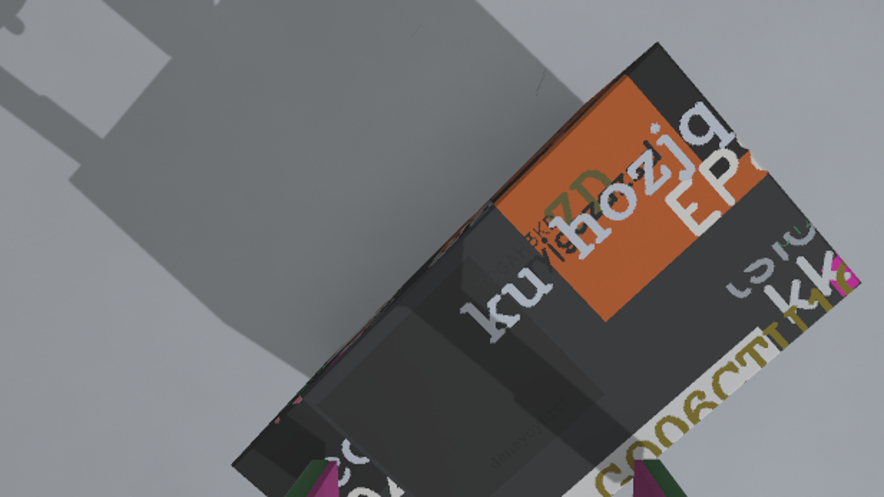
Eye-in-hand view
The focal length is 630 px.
Sighting down the gripper, is the box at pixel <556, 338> within 2.4cm of that line?
[A] Yes
[B] No
=> B
Tell me how far into the scene the spot at pixel <261, 267> sits, measured from the camera.
[A] 50cm
[B] 23cm
=> B
Figure out whether the spot at pixel <261, 267> lies left or right of the hand.
[A] left
[B] right
=> A
